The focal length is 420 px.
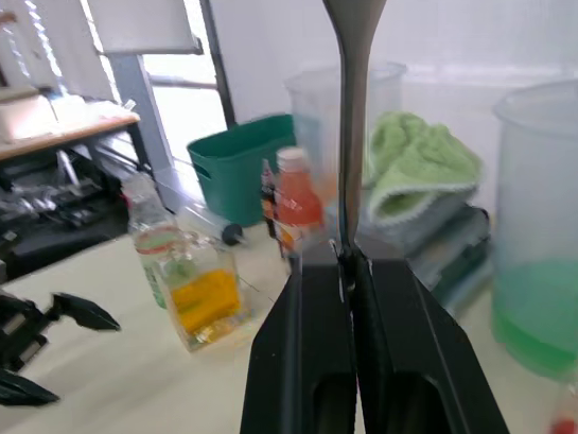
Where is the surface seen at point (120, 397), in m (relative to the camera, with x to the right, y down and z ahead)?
(-0.191, 0.205, 0.474)

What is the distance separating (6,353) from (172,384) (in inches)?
7.22

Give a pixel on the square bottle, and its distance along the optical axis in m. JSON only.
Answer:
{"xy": [204, 299], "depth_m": 0.503}

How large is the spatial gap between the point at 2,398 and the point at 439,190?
1.466 feet

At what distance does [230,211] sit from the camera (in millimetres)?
767

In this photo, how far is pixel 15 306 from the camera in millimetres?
370

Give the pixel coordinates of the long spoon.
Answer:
[352,96]

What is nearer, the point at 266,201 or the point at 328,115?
the point at 328,115

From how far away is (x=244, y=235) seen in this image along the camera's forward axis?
764 mm

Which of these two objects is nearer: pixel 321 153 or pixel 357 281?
pixel 357 281

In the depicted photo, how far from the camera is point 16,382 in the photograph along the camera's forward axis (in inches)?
13.07

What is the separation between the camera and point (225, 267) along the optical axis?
1.677ft

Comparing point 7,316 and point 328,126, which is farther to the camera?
point 328,126

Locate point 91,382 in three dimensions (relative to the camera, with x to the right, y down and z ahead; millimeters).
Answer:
(-235, 198, 499)

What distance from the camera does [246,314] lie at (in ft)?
1.798

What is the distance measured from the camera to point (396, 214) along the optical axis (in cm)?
44.9

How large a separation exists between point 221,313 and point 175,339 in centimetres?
8.0

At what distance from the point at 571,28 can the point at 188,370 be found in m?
0.715

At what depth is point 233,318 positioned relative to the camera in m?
0.535
